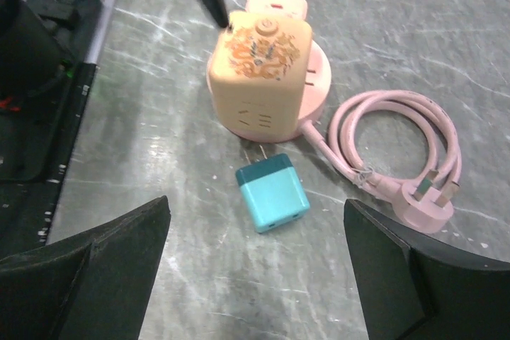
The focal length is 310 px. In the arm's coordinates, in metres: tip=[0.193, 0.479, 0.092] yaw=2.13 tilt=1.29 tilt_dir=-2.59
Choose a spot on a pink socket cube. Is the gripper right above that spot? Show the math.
Pink socket cube: at (261, 71)
Spot straight below the gripper: (258, 240)
Error right in the image ≈ 0.000 m
Error up in the image ≈ 0.078 m
Image right, in the arm's axes = (cos(yaw), sin(yaw)) = (cos(2.13), sin(2.13)) = (-0.531, 0.848)
Image up, in the arm's axes = (-sin(yaw), cos(yaw)) = (-0.848, -0.531)
Move = error right × image right + error up × image up = 0.000 × (-0.531, 0.848) + 0.078 × (-0.848, -0.531) = (-0.066, -0.041) m
Goal = tip + move = (0.193, 0.479) + (-0.066, -0.041) = (0.127, 0.438) m
Length of the move = √((-0.066)² + (-0.041)²) = 0.078 m
Lined up (within 0.02 m)? 0.078 ≥ 0.02, so no
